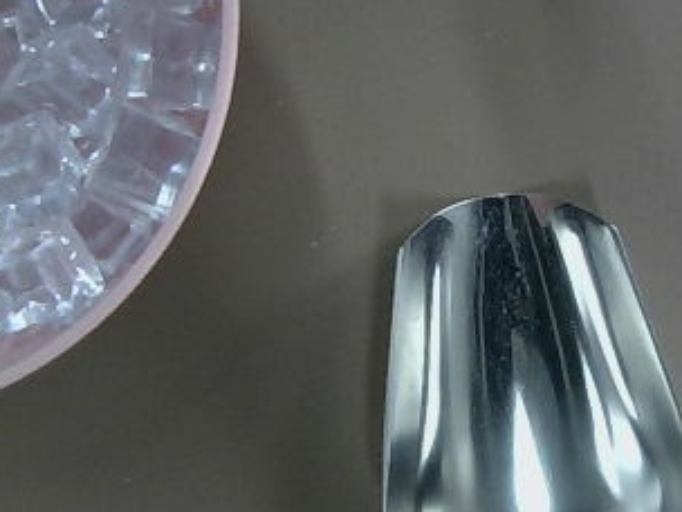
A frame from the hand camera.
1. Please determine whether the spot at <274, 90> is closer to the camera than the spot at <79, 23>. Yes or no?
no
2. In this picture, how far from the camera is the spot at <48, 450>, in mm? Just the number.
359
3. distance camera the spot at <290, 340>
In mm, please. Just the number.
349
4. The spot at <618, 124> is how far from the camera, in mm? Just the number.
333
